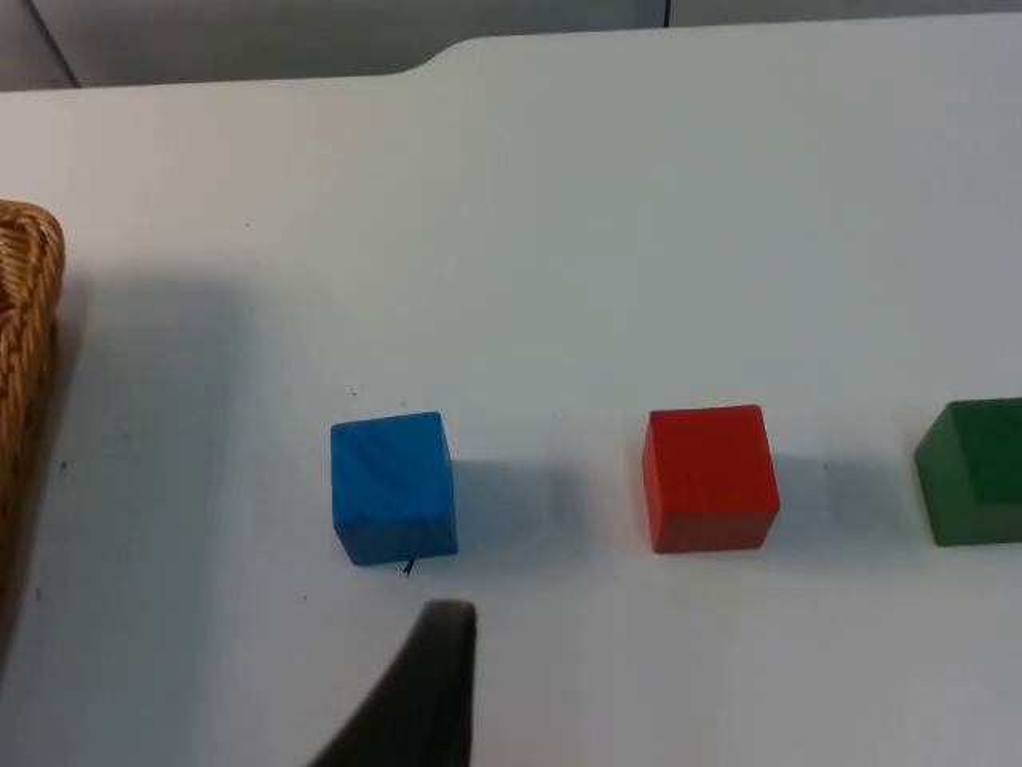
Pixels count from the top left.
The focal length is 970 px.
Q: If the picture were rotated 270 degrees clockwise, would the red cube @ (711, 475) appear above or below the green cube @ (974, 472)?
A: Below
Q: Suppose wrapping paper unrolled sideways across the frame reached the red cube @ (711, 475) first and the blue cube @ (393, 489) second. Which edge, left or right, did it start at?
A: Right
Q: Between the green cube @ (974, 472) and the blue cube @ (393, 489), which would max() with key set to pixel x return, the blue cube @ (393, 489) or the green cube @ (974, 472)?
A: The green cube
